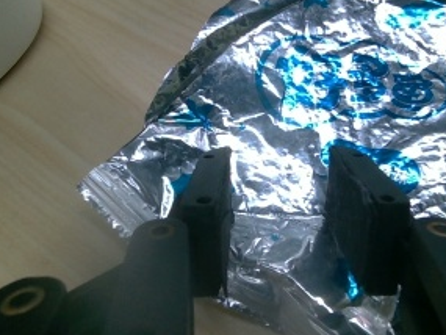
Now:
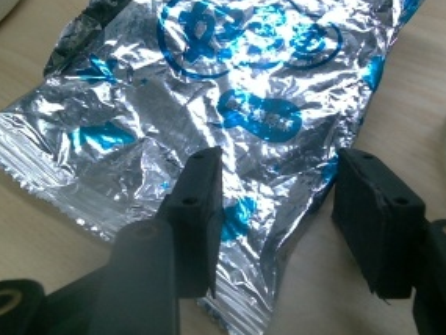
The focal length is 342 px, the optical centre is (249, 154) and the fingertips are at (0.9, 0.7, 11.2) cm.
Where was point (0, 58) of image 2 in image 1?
[0, 115]
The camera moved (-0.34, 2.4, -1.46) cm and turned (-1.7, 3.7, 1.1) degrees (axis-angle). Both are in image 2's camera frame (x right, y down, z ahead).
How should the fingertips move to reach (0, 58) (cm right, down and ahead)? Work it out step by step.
Match in image 1: (0, 115)
Lens distortion: small
Without the rotation = (0, 115) rotated by (1.7, -3.7, -1.1) degrees = (-37, 108)
Shift in y = 108 - 58 = 50 px
Pixels from centre = 108 - 154 = -46 px
Depth = (focal length * move down - pixels from centre * move ahead) / shift = (342 * 2.4 - (-46) * (-1.46)) / 50 = (820.8 - 67.16) / 50 = 753.64 / 50 = 15.1 cm
Right of the camera = (x - centre x) * depth / focal length = (0 - 249) * 15.1 / 342 = -11.0 cm
Down from the camera = (y - centre y) * depth / focal length = (58 - 154) * 15.1 / 342 = -4.2 cm
Offset = (right, down, depth) - fingertips = (-11.0, -4.2, 15.1) - (0.9, 0.7, 11.2) = (-11.9, -4.9, 3.9) cm
Is that point where the fingertips would close? no
